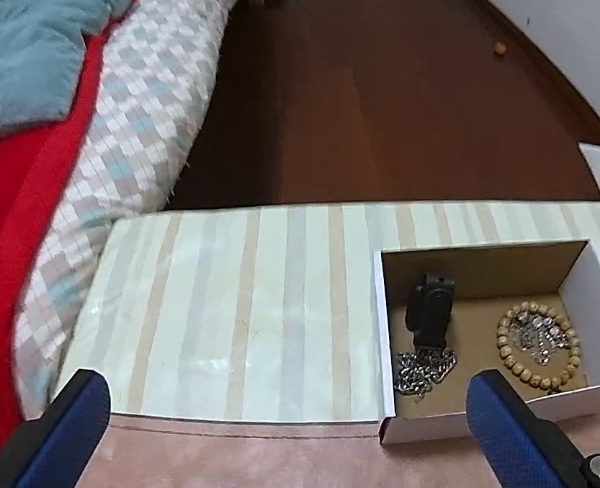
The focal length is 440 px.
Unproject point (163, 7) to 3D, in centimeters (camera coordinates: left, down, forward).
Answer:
(27.3, -47.9, 77.2)

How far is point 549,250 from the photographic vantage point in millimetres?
298

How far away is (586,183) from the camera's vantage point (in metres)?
1.032

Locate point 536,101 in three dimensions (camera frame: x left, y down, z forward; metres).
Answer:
(-0.797, -0.473, 1.276)

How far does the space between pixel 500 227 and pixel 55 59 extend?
24.10 inches

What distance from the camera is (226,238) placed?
415 mm

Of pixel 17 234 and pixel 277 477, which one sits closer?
pixel 277 477

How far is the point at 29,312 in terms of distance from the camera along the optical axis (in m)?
0.334

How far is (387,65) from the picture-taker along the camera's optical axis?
145.5 centimetres

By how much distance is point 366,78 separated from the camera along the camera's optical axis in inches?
55.34

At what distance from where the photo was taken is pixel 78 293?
1.230 feet

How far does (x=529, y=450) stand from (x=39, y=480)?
0.098 m

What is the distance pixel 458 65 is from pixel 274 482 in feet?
5.024

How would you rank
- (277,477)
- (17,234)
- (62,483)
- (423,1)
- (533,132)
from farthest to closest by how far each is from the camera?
1. (423,1)
2. (533,132)
3. (17,234)
4. (277,477)
5. (62,483)

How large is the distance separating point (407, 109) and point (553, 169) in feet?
1.555

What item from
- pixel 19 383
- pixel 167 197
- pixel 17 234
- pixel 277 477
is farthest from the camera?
pixel 167 197

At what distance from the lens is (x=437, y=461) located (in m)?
0.270

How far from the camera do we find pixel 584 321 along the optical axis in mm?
297

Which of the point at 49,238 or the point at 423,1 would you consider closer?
the point at 49,238

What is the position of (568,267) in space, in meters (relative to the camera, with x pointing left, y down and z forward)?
(-0.219, 0.019, 0.313)

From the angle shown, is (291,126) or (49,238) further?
(291,126)

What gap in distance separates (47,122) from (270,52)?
1.246 meters

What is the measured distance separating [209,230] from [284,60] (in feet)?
4.237
